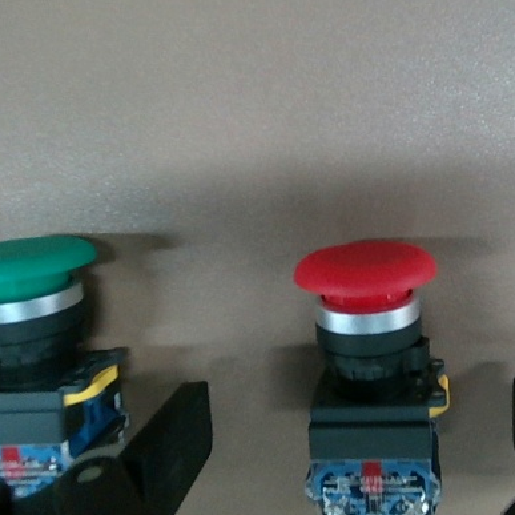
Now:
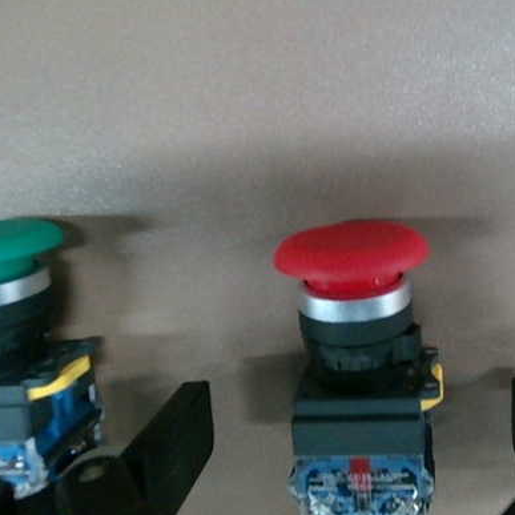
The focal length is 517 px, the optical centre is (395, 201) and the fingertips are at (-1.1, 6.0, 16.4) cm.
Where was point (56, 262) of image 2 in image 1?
[89, 277]
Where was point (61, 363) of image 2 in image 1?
[92, 372]
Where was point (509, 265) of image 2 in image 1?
[510, 282]
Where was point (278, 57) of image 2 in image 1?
[298, 89]
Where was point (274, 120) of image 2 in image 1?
[293, 146]
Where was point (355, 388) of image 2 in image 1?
[367, 395]
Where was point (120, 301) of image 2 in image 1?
[146, 314]
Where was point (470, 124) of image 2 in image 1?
[474, 151]
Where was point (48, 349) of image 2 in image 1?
[79, 358]
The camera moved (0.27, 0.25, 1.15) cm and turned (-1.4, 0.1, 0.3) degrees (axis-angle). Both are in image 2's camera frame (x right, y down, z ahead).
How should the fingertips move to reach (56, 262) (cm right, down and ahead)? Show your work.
Same point in image 1: (89, 277)
Lens distortion: small
Without the rotation = (89, 277) rotated by (1.4, -0.1, -0.3) degrees = (89, 266)
Parallax in x = 89 - 56 = 33 px
Pixels from centre = 89 - 395 = -306 px
Depth = (focal length × move right - pixels from centre × move ahead) / parallax = (517 × 0.27 - (-306) × 1.15) / 33 = (139.59 - (-351.9)) / 33 = 491.49 / 33 = 14.9 cm
Right of the camera = (x - centre x) × depth / focal length = (56 - 395) × 14.9 / 517 = -9.8 cm
Down from the camera = (y - centre y) × depth / focal length = (262 - 201) × 14.9 / 517 = 1.8 cm
From the fingertips = (right, down, depth) - fingertips = (-9.8, 1.8, 14.9) - (-1.1, 6.0, 16.4) = (-8.7, -4.2, -1.5) cm
Between the fingers? no
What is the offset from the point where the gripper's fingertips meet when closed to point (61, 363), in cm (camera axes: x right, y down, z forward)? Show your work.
Same point in image 1: (92, 372)
Lens distortion: small
Without the rotation = (92, 372) rotated by (1.4, -0.1, -0.3) degrees = (94, 360)
Parallax in x = 94 - 61 = 33 px
Pixels from centre = 94 - 395 = -301 px
Depth = (focal length × move right - pixels from centre × move ahead) / parallax = (517 × 0.27 - (-301) × 1.15) / 33 = (139.59 - (-346.15)) / 33 = 485.74 / 33 = 14.7 cm
Right of the camera = (x - centre x) × depth / focal length = (61 - 395) × 14.7 / 517 = -9.5 cm
Down from the camera = (y - centre y) × depth / focal length = (363 - 201) × 14.7 / 517 = 4.6 cm
From the fingertips = (right, down, depth) - fingertips = (-9.5, 4.6, 14.7) - (-1.1, 6.0, 16.4) = (-8.4, -1.4, -1.7) cm
Between the fingers? no
